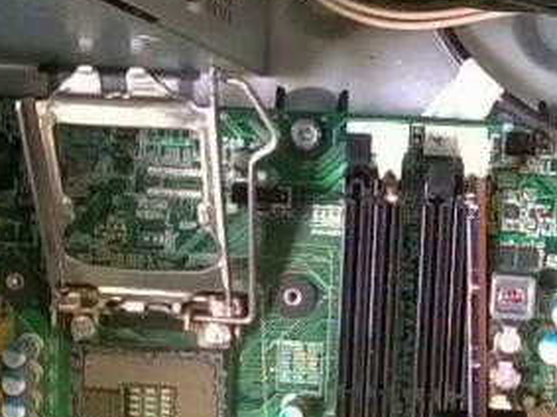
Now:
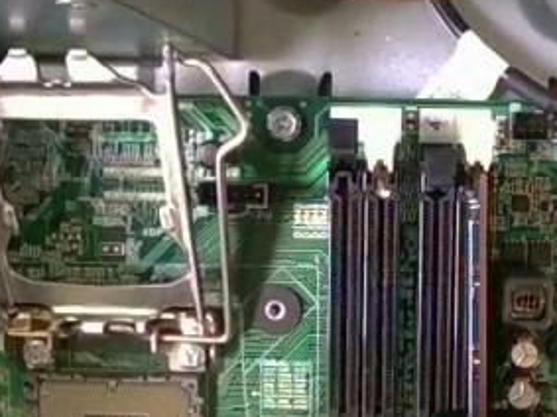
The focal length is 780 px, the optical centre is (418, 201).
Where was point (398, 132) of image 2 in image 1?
[406, 145]
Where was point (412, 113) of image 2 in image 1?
[418, 128]
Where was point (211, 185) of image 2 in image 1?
[241, 186]
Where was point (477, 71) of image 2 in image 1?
[476, 94]
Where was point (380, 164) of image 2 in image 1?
[390, 173]
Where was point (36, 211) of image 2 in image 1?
[87, 203]
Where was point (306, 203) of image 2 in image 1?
[322, 204]
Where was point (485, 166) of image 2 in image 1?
[480, 177]
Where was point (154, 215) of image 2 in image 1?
[190, 210]
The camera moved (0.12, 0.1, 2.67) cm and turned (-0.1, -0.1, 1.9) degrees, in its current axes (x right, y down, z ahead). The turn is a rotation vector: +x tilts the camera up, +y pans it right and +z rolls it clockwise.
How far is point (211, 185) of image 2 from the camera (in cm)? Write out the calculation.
In image 1: (241, 186)
Lens distortion: small
With the camera's turn undone = (241, 186) rotated by (0.1, 0.1, -1.9) degrees = (242, 190)
Parallax in x = 242 - 211 = 31 px
Pixels from centre = 242 - 418 = -176 px
Depth = (focal length · move right - pixels from centre · move ahead) / parallax = (780 · 0.12 - (-176) · 2.67) / 31 = (93.6 - (-469.92)) / 31 = 563.52 / 31 = 18.2 cm
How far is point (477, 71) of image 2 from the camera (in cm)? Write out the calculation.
In image 1: (476, 94)
Lens distortion: small
With the camera's turn undone = (476, 94) rotated by (0.1, 0.1, -1.9) degrees = (474, 91)
Parallax in y = 91 - 71 = 20 px
Pixels from centre = 91 - 201 = -110 px
Depth = (focal length · move down - pixels from centre · move ahead) / parallax = (780 · 0.1 - (-110) · 2.67) / 20 = (78 - (-293.7)) / 20 = 371.7 / 20 = 18.6 cm
